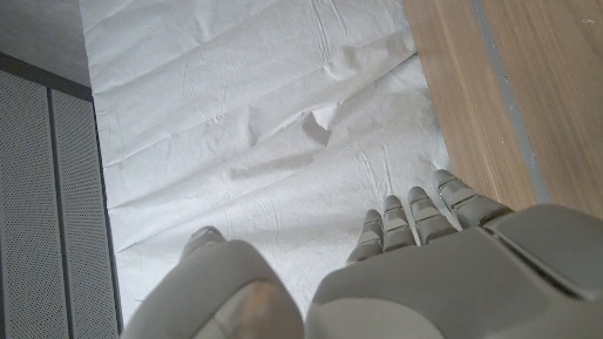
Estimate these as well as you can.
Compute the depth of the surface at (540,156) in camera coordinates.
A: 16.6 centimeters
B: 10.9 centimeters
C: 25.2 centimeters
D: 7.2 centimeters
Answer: C
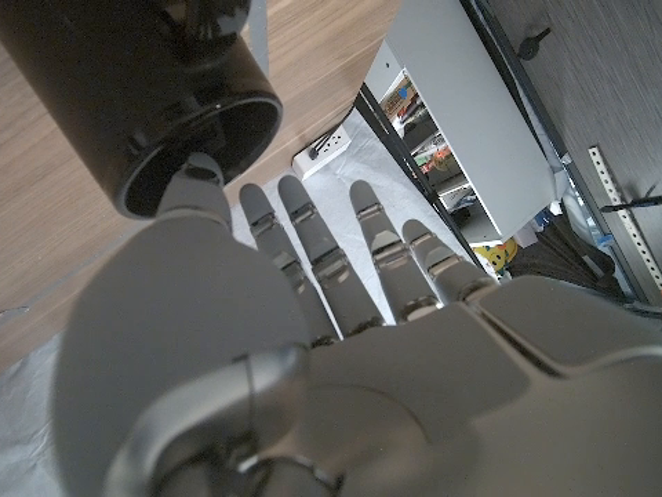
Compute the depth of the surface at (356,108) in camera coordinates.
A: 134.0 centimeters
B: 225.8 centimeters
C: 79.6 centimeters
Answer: C
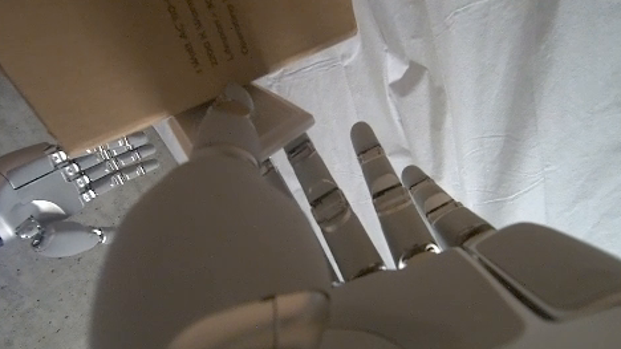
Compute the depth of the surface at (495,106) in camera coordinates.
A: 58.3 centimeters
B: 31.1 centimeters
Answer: A
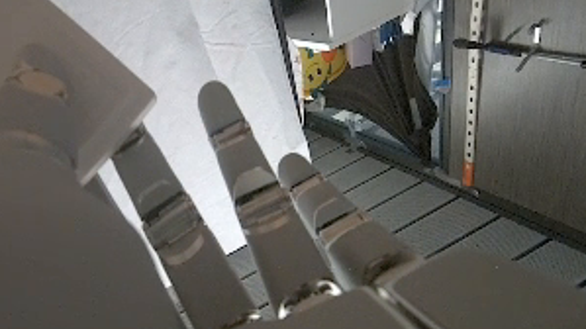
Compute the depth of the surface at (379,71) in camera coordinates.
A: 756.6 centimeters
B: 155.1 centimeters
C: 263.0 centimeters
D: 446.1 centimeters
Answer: C
